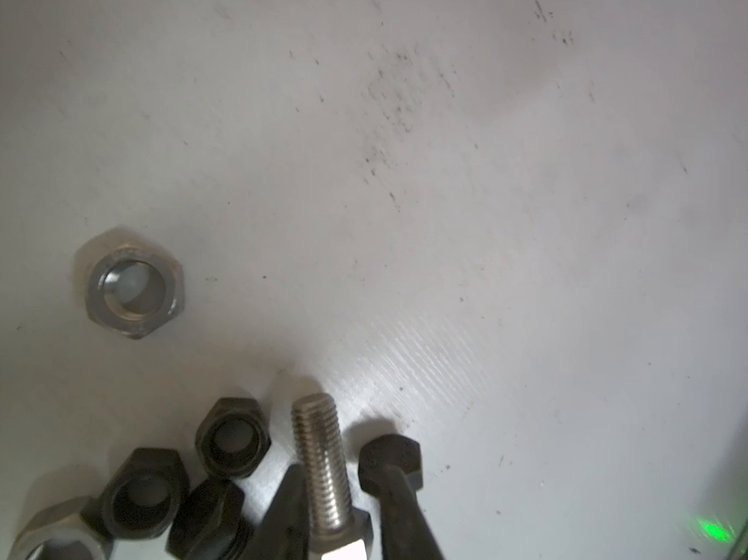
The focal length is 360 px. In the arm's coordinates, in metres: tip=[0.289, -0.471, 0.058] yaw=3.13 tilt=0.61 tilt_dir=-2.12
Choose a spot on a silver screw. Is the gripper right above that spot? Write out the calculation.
Silver screw: pixel (324, 482)
Going straight down, the gripper lands at: (324, 456)
Error right in the image ≈ 0.000 m
Error up in the image ≈ -0.008 m
Image right, in the arm's axes = (cos(yaw), sin(yaw)) = (cos(3.13), sin(3.13)) = (-1.000, 0.012)
Image up, in the arm's axes = (-sin(yaw), cos(yaw)) = (-0.012, -1.000)
Move = error right × image right + error up × image up = 0.000 × (-1.000, 0.012) + (-0.008) × (-0.012, -1.000) = (0.000, 0.008) m
Goal = tip + move = (0.289, -0.471) + (0.000, 0.008) = (0.289, -0.463) m
Length of the move = √(0.000² + 0.008²) = 0.008 m
Lined up (within 0.02 m)? 0.008 < 0.02, so yes
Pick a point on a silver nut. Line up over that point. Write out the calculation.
Silver nut: pixel (133, 284)
Going straight down, the gripper lands at: (324, 456)
Error right in the image ≈ -0.055 m
Error up in the image ≈ 0.050 m
Image right, in the arm's axes = (cos(yaw), sin(yaw)) = (cos(3.13), sin(3.13)) = (-1.000, 0.012)
Image up, in the arm's axes = (-sin(yaw), cos(yaw)) = (-0.012, -1.000)
Move = error right × image right + error up × image up = -0.055 × (-1.000, 0.012) + 0.050 × (-0.012, -1.000) = (0.054, -0.051) m
Goal = tip + move = (0.289, -0.471) + (0.054, -0.051) = (0.343, -0.522) m
Length of the move = √(0.054² + (-0.051)²) = 0.074 m
Lined up before the move (within 0.02 m)? 0.074 ≥ 0.02, so no
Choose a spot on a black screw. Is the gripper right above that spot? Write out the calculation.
Black screw: pixel (204, 529)
Going straight down, the gripper lands at: (324, 456)
Error right in the image ≈ -0.035 m
Error up in the image ≈ -0.013 m
Image right, in the arm's axes = (cos(yaw), sin(yaw)) = (cos(3.13), sin(3.13)) = (-1.000, 0.012)
Image up, in the arm's axes = (-sin(yaw), cos(yaw)) = (-0.012, -1.000)
Move = error right × image right + error up × image up = -0.035 × (-1.000, 0.012) + (-0.013) × (-0.012, -1.000) = (0.035, 0.013) m
Goal = tip + move = (0.289, -0.471) + (0.035, 0.013) = (0.324, -0.458) m
Length of the move = √(0.035² + 0.013²) = 0.037 m
Lined up (within 0.02 m)? 0.037 ≥ 0.02, so no
